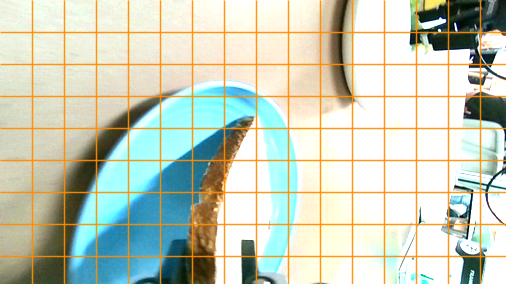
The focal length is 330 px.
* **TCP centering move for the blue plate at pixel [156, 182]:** Left 3.8 centimeters; up 2.9 centimeters.
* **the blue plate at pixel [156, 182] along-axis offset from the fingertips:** 4.2 centimeters.
